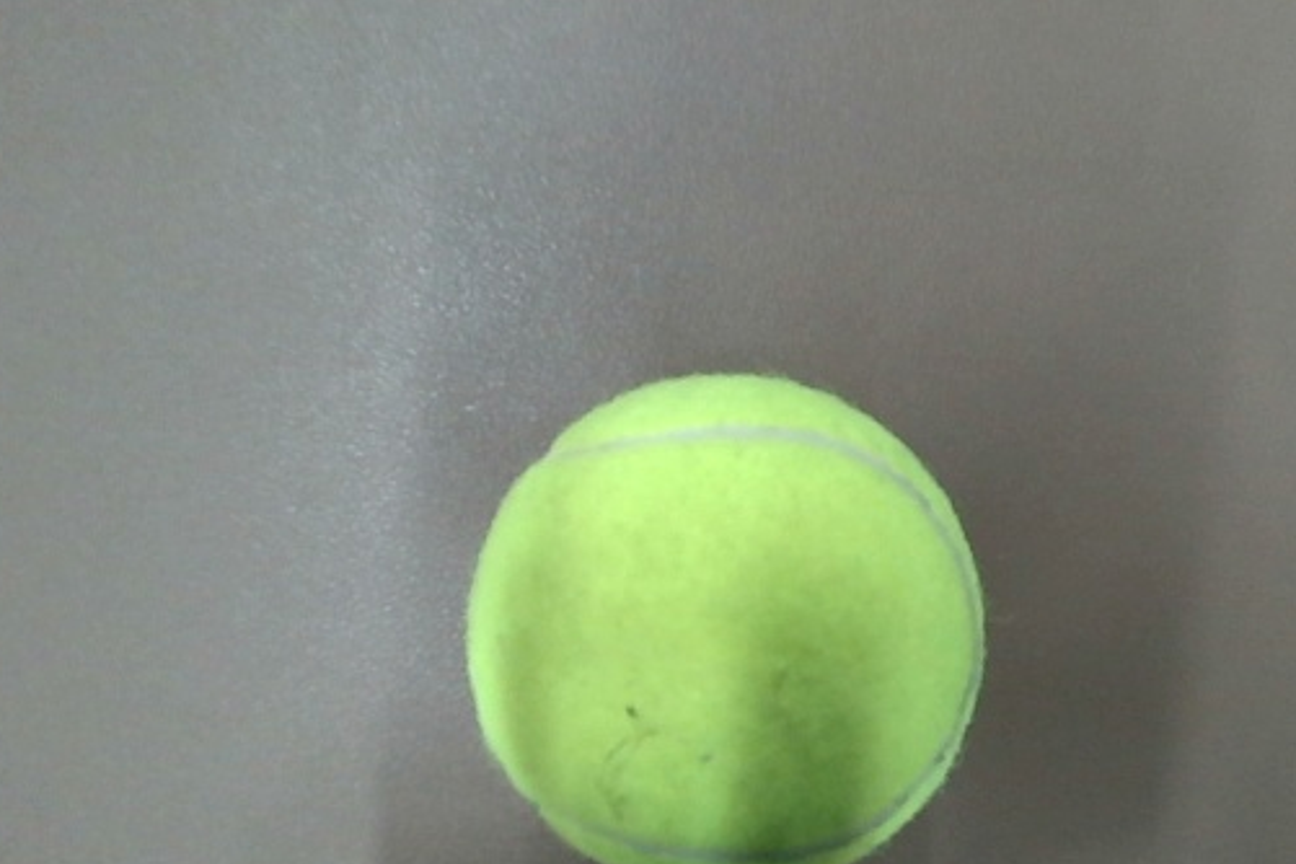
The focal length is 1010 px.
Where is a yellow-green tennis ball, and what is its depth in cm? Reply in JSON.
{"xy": [728, 604], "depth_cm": 10.2}
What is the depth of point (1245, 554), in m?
0.161
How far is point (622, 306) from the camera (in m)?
0.151
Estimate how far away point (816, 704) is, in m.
0.104
